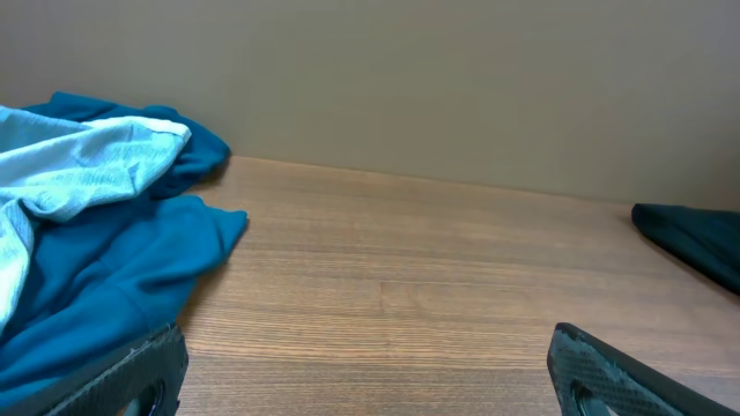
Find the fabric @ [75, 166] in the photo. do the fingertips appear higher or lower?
lower
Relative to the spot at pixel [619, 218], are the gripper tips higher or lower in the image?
lower
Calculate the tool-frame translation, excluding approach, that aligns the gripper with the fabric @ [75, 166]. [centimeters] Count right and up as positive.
(-30.8, -5.9)
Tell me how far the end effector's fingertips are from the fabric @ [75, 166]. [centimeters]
43.1
